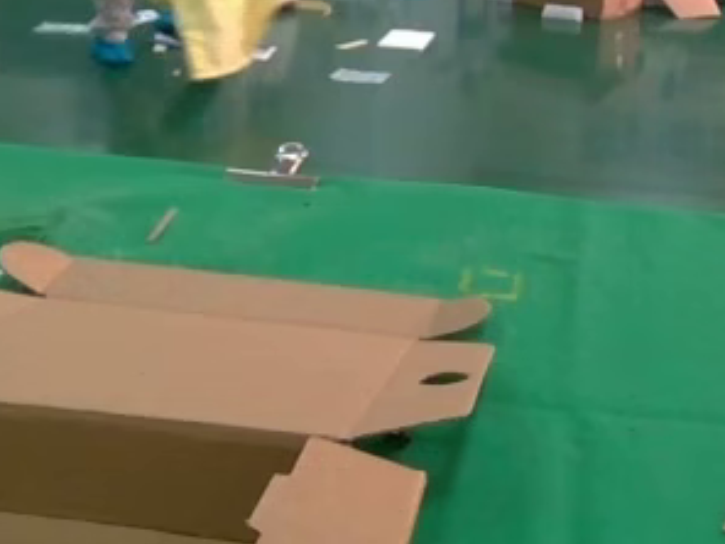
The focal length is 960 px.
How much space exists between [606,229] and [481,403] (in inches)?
9.19

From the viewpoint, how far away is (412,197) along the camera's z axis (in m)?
0.753

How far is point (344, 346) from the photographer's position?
1.774ft

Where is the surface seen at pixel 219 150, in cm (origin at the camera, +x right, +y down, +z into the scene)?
(-39.8, -34.9, 282.1)

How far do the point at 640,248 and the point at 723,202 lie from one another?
1980mm

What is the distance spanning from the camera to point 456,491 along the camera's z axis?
18.03 inches

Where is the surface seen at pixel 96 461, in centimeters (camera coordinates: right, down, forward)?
(-11.1, 8.0, 43.9)

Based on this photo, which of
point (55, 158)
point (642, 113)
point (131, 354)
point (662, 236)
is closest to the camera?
point (131, 354)

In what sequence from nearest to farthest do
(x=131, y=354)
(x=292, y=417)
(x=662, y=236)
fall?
(x=292, y=417) → (x=131, y=354) → (x=662, y=236)

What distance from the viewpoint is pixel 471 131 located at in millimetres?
2942

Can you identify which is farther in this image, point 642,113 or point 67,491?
point 642,113

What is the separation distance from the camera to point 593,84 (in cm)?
330.2

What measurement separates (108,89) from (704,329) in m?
2.900

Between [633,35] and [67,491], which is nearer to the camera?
[67,491]

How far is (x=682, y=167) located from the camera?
8.809 ft

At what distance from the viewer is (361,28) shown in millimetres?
3867

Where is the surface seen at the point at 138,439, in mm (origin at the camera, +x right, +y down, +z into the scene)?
(-92, 70, 429)

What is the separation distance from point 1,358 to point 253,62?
3.111m

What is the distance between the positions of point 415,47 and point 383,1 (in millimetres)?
629

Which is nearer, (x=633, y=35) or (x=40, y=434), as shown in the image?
(x=40, y=434)

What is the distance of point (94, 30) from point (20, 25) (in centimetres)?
43.9

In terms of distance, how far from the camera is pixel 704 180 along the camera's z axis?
2.592 metres

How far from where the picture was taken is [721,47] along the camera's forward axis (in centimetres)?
363.5
